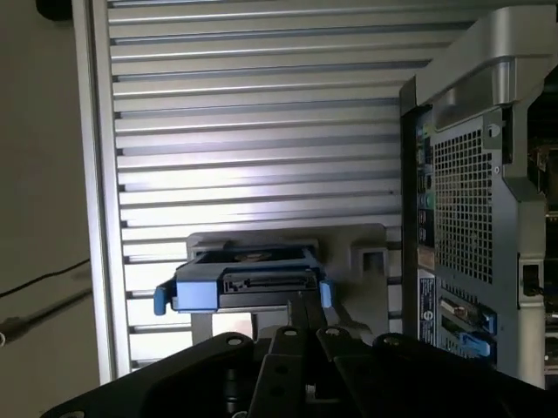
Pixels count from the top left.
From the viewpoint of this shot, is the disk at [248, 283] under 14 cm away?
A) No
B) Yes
A)
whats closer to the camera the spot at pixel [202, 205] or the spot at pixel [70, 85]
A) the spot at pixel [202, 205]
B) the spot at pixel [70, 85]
A)
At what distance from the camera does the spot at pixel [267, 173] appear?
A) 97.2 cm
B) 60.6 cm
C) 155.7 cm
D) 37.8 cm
D)
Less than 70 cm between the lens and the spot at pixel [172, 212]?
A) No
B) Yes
B)
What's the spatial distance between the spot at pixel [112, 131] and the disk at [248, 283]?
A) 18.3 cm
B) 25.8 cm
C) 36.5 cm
B)
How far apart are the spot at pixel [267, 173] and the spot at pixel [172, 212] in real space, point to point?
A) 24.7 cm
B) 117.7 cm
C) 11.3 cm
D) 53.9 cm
C)
